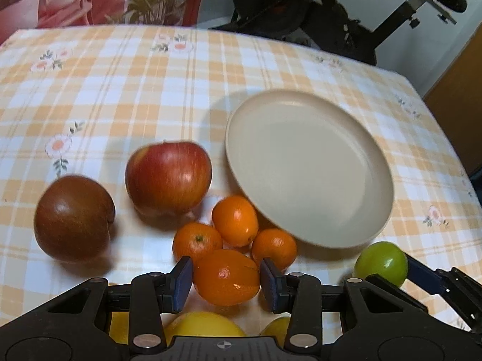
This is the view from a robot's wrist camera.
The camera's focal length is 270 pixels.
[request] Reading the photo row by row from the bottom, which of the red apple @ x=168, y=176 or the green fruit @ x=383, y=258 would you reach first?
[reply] the green fruit
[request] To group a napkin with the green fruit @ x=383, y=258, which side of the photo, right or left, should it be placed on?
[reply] right
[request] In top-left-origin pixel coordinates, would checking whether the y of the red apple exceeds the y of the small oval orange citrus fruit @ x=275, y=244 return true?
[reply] no
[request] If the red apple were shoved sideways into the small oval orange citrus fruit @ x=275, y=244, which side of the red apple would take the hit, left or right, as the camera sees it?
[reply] right
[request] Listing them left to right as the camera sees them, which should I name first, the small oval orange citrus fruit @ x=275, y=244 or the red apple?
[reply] the red apple
